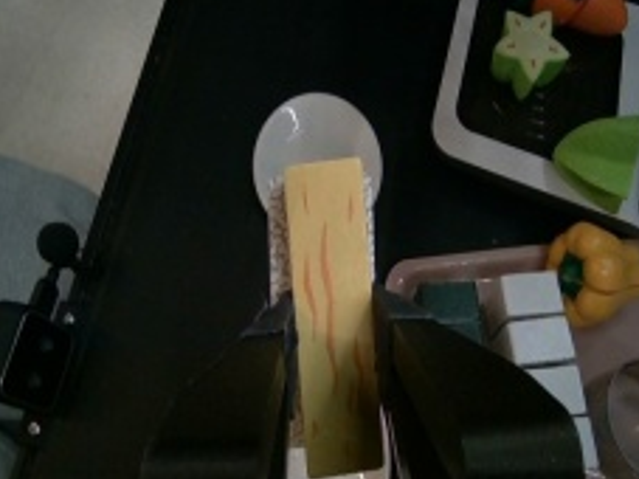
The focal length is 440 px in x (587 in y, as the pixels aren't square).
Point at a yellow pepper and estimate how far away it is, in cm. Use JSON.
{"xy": [598, 271], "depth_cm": 26.9}
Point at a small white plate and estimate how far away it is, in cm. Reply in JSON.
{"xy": [308, 128], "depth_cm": 35.3}
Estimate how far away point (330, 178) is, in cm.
13.1
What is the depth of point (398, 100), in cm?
36.6
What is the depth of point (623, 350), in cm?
29.7
